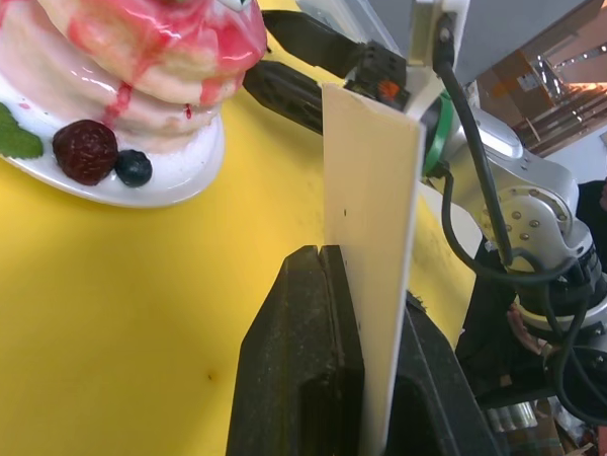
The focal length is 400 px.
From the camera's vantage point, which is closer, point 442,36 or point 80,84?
point 80,84

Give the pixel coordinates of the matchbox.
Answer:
(370, 238)

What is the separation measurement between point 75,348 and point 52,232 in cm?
4.1

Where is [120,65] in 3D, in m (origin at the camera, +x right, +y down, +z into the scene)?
(-0.055, -0.049, 0.118)

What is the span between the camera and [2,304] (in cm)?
11.2

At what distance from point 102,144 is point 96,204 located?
0.035 meters

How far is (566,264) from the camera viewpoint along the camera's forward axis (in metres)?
0.251

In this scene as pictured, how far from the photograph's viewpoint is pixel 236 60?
13.8 cm

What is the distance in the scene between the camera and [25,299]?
0.385ft

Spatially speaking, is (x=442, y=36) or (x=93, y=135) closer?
(x=93, y=135)

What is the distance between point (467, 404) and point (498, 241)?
0.191 m

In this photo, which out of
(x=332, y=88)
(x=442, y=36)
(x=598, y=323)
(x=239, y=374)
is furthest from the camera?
(x=598, y=323)

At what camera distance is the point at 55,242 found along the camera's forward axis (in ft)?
0.437

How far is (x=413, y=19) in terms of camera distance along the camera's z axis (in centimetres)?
20.3

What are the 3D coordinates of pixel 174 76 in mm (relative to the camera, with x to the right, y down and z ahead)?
(-42, -49, 127)

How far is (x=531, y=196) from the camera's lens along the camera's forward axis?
247mm

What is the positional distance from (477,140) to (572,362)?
20.6 centimetres

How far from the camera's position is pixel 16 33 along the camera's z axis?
0.115m
